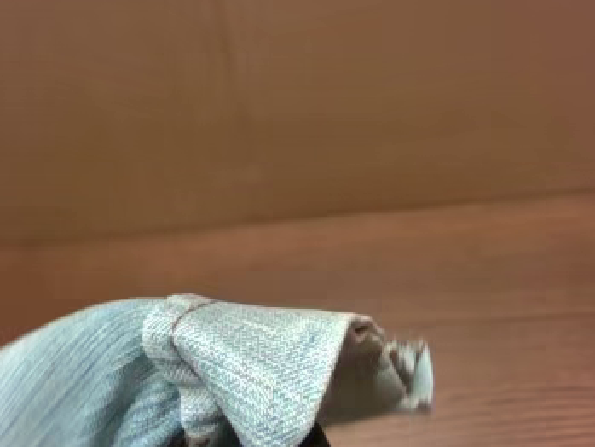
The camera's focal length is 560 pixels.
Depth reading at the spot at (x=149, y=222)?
Around 76.4cm.
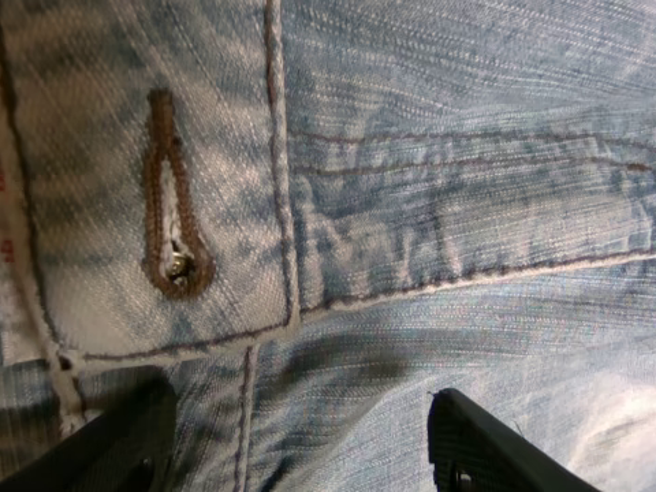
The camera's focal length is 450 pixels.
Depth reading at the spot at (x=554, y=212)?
Around 12.1cm.
